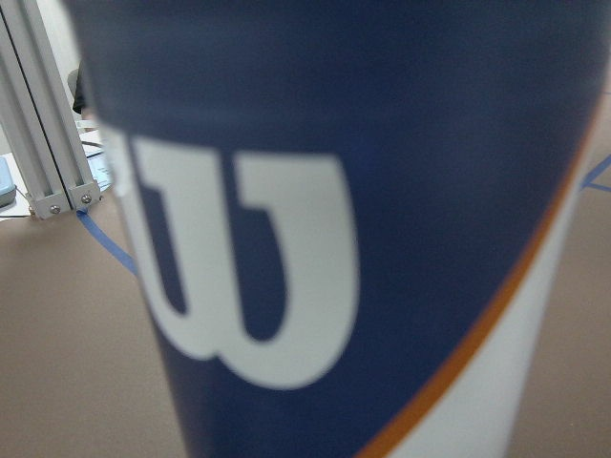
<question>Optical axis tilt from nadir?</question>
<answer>60°.</answer>
